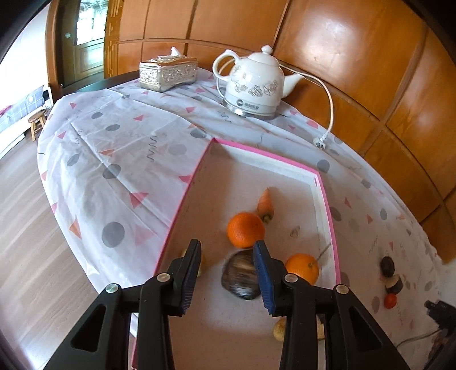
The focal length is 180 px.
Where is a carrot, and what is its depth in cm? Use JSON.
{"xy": [265, 205], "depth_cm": 21.0}
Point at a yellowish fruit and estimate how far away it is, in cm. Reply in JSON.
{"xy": [279, 330], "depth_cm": 12.0}
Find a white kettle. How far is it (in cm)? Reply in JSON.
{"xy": [252, 85], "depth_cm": 34.3}
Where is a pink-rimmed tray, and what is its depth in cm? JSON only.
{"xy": [264, 155], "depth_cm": 26.6}
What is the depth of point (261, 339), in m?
0.13
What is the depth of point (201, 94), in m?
0.45
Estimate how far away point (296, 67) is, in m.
0.38
